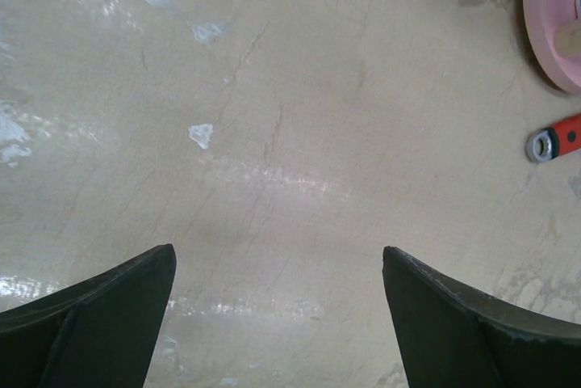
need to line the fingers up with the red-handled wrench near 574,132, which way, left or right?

right

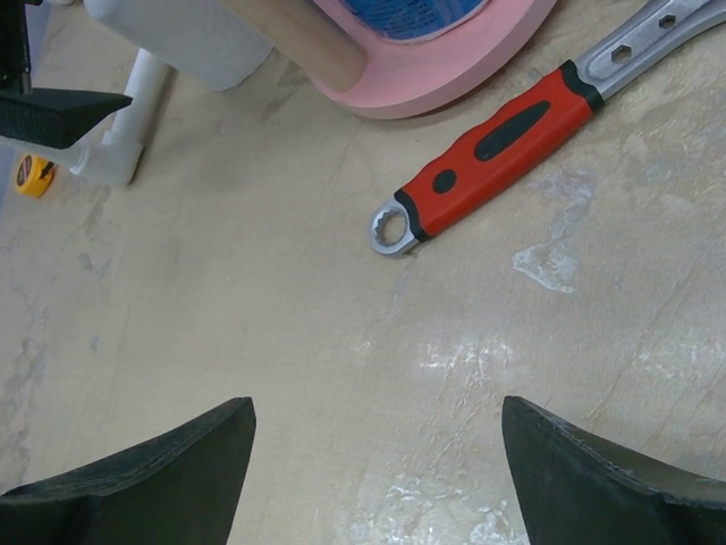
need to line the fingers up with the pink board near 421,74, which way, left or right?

right

